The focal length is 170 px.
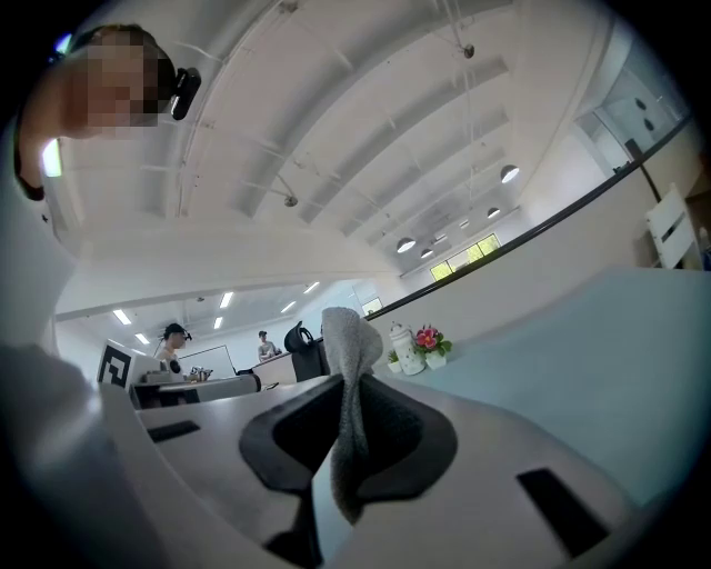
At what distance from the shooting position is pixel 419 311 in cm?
67.3

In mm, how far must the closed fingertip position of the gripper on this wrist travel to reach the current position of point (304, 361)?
980

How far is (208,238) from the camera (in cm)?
212.2

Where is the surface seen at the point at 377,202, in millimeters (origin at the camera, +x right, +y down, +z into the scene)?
(546, -2242, 4040)

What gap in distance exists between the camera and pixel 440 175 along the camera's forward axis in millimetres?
3565

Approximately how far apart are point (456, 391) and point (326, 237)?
14.014 ft

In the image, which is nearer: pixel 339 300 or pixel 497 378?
pixel 497 378

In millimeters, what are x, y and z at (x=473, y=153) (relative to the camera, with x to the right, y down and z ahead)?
(2971, -3422, 3018)

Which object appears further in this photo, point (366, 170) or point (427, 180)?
point (427, 180)

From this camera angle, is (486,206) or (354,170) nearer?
(354,170)

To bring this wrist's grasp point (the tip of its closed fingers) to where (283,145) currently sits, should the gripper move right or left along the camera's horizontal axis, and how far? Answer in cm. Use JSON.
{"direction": "left", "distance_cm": 103.8}

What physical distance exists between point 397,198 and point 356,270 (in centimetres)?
220.0

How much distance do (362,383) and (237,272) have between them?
2972 mm

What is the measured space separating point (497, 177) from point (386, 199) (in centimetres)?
377.0

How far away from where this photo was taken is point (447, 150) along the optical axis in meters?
3.011

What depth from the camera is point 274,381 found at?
4.908 ft

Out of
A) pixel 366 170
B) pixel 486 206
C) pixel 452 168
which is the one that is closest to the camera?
pixel 366 170

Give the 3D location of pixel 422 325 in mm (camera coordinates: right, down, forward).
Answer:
(279, 150, 667)

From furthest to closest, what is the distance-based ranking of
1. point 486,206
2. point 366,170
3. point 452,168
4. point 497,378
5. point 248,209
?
point 486,206, point 452,168, point 366,170, point 248,209, point 497,378

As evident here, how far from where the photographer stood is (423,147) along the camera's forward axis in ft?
9.240

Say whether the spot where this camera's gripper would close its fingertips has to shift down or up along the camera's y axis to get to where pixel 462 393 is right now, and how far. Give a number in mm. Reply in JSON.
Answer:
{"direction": "down", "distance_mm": 181}

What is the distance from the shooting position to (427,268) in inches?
229.79

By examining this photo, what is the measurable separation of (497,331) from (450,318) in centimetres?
17.9

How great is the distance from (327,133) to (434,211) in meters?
4.216

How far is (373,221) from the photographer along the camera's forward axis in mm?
4482

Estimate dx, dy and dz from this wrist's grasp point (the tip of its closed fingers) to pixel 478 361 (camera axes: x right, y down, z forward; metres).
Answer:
(0.350, 0.150, 0.282)

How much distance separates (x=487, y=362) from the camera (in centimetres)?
35.6
